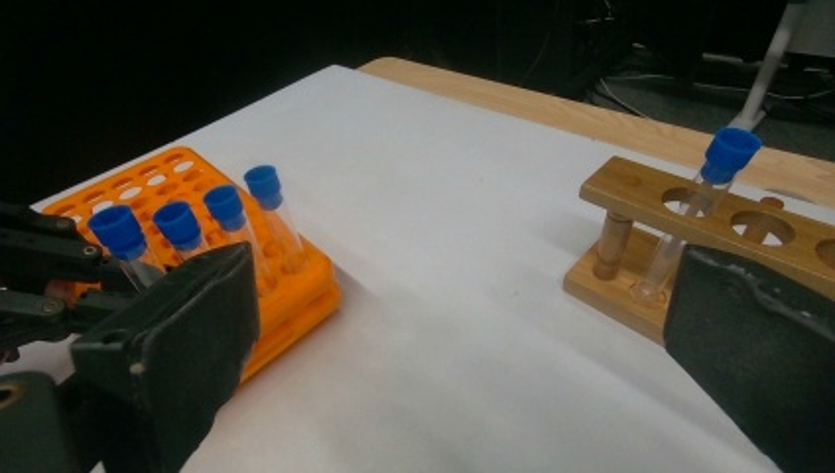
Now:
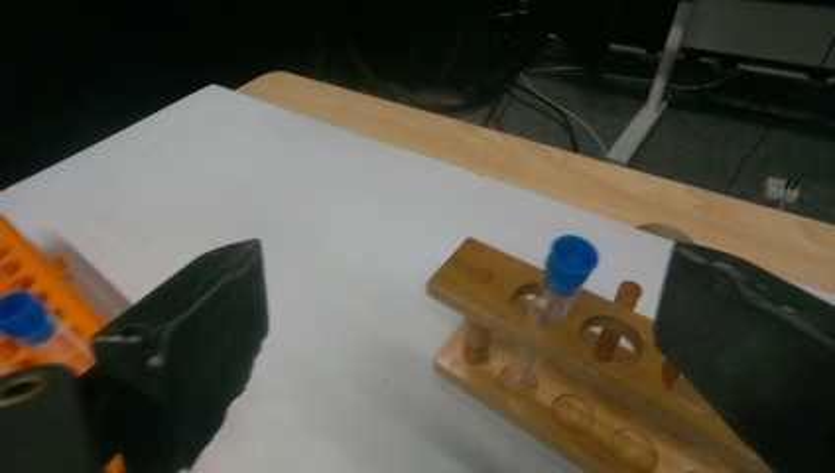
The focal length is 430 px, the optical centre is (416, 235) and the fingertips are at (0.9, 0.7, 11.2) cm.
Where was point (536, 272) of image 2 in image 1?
[681, 180]
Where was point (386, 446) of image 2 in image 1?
[521, 342]
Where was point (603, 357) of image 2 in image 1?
[754, 241]
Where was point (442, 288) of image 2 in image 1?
[595, 188]
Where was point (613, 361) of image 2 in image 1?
[765, 243]
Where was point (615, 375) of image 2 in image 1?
[768, 251]
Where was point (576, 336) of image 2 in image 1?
[727, 224]
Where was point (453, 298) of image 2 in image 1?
[607, 195]
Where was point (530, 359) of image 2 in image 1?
[660, 278]
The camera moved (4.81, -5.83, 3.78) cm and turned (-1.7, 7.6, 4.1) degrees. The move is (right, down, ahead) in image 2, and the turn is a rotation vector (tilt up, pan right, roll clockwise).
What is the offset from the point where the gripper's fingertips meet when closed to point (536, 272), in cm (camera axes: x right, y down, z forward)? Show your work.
Match in image 1: (681, 180)
Lens distortion: small
Without the rotation = (681, 180) rotated by (1.7, -7.6, -4.1) degrees = (604, 155)
Disparity in y = 155 - 272 = -117 px
Pixels from centre = 155 - 235 = -80 px
Depth = (focal length × move down - pixels from centre × move ahead) / disparity = (430 × (-5.83) - (-80) × 3.78) / (-117) = (-2506.9 - (-302.4)) / (-117) = -2204.5 / (-117) = 18.8 cm
Right of the camera = (x - centre x) × depth / focal length = (536 - 416) × 18.8 / 430 = 5.2 cm
Down from the camera = (y - centre y) × depth / focal length = (272 - 235) × 18.8 / 430 = 1.6 cm
Offset = (right, down, depth) - fingertips = (5.2, 1.6, 18.8) - (0.9, 0.7, 11.2) = (4.3, 0.9, 7.6) cm
Between the fingers? no
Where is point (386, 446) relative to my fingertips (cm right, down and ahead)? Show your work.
Match in image 1: (521, 342)
Lens distortion: small
Without the rotation = (521, 342) rotated by (1.7, -7.6, -4.1) degrees = (468, 321)
Disparity in y = 321 - 446 = -125 px
Pixels from centre = 321 - 235 = 86 px
Depth = (focal length × move down - pixels from centre × move ahead) / disparity = (430 × (-5.83) - 86 × 3.78) / (-125) = (-2506.9 - 325.08) / (-125) = -2831.98 / (-125) = 22.7 cm
Right of the camera = (x - centre x) × depth / focal length = (386 - 416) × 22.7 / 430 = -1.6 cm
Down from the camera = (y - centre y) × depth / focal length = (446 - 235) × 22.7 / 430 = 11.1 cm
Offset = (right, down, depth) - fingertips = (-1.6, 11.1, 22.7) - (0.9, 0.7, 11.2) = (-2.5, 10.4, 11.5) cm
Between the fingers? no
